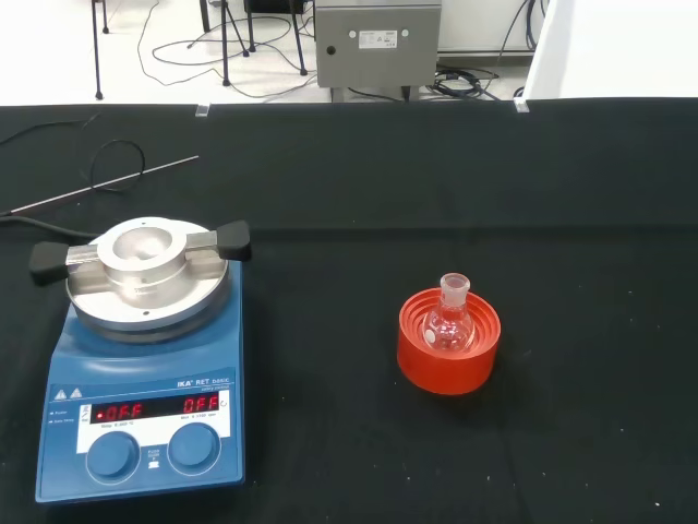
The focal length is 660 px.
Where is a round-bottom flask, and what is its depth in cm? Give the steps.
Pixel: (449, 323)
Edge pixels: (448, 273), (448, 349)
Span in pixels = 349 − 273 = 76 px
Physical span ≈ 7.1 cm
Distance from the camera = focal length × physical span ÷ span in pixels = 660 × 7.1 ÷ 76 = 61.7 cm
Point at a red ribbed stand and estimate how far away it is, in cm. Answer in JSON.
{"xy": [447, 376], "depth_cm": 60.5}
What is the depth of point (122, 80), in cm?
266.3
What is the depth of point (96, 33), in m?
2.717
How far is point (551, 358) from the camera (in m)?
0.656
